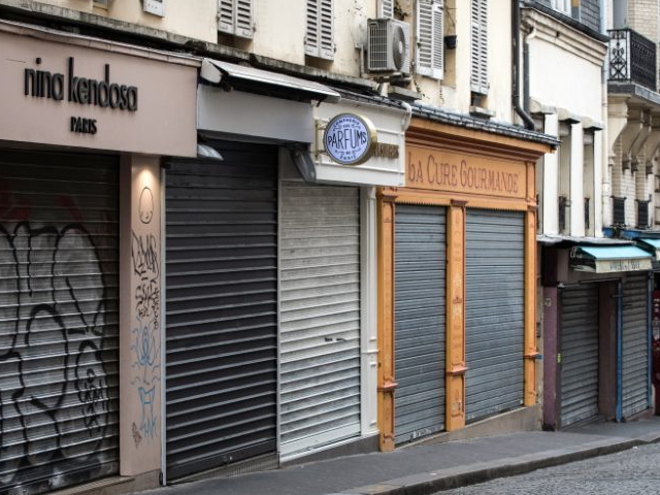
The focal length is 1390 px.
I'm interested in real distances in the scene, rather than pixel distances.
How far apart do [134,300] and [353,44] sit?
17.5 feet

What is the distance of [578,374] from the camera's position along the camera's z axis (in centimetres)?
2387

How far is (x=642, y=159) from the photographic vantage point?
28973mm

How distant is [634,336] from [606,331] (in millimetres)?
2087

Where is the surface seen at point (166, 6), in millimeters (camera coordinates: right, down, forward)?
(-1377, -2028, 11678)

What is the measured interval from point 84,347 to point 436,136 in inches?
301

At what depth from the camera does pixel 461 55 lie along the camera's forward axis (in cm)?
1871

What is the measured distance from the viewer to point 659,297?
1117 inches

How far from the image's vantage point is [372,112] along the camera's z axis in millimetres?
15100

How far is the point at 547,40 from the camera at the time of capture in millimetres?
22907

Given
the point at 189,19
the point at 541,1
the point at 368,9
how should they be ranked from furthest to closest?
the point at 541,1 → the point at 368,9 → the point at 189,19

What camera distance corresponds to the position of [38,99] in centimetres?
981

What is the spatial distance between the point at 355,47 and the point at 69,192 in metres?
5.64

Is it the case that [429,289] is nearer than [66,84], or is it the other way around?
[66,84]

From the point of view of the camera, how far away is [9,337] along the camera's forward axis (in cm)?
1016

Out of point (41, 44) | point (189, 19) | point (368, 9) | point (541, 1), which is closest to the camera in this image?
point (41, 44)

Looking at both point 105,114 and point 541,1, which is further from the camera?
point 541,1

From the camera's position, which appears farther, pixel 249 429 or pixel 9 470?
pixel 249 429

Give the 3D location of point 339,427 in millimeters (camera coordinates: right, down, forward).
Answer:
(108, 1981, 15246)

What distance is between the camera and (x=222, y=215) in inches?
505

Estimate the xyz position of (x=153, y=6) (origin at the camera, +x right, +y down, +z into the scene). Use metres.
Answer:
(-1.46, -1.99, 11.43)

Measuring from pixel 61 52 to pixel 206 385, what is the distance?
3.77m

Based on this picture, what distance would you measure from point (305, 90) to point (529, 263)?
29.8 feet
